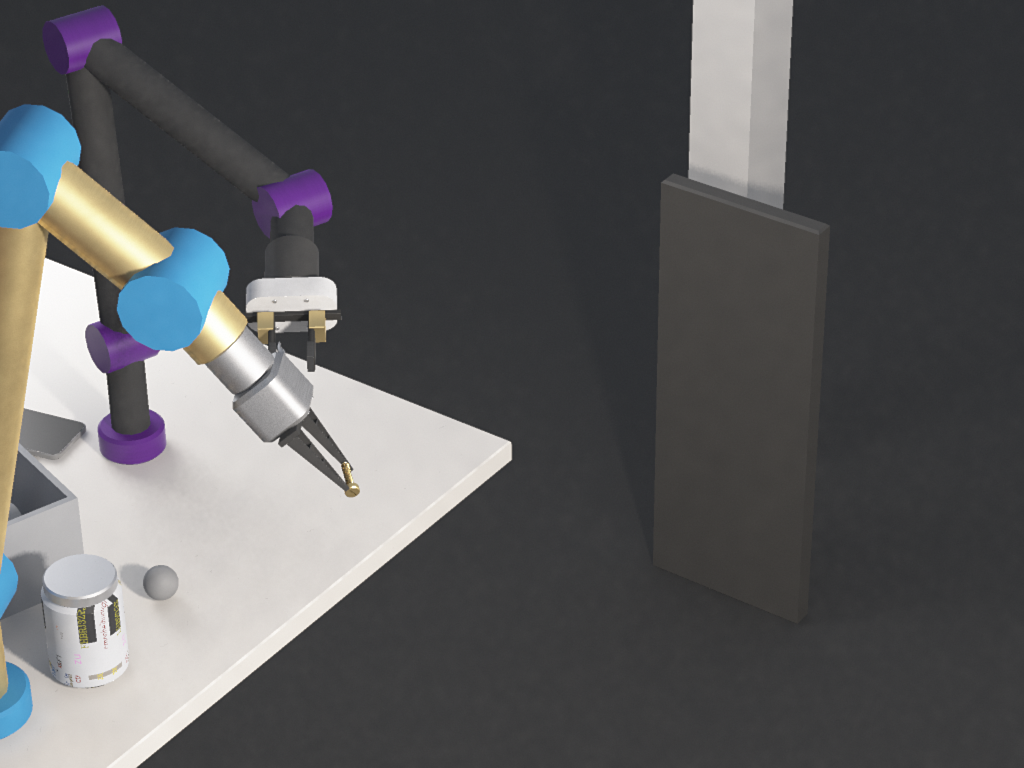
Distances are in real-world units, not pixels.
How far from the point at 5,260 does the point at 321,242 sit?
2.881 meters

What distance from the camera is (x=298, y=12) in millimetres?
6476

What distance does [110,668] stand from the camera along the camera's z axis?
3171mm

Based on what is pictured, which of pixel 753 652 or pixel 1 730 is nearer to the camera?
pixel 1 730

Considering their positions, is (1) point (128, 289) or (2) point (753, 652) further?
(2) point (753, 652)

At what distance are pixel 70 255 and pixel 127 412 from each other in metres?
2.163

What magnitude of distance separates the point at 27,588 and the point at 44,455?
29.3 cm

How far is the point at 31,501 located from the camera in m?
3.370

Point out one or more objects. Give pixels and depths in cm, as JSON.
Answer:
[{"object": "ball", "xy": [160, 582], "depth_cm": 328.4}]

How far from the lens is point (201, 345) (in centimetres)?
278.5

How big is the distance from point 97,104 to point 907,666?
71.70 inches

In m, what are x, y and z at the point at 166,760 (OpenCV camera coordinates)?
(-0.517, 0.564, 4.388)

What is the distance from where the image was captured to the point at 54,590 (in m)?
3.120

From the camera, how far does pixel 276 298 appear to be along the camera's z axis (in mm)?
3133

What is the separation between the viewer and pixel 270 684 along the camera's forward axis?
4535 millimetres

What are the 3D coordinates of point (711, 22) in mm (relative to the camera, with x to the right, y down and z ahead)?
(309, -560, 4543)

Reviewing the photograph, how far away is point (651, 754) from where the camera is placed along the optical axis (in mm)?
4389

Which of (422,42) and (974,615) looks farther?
(422,42)
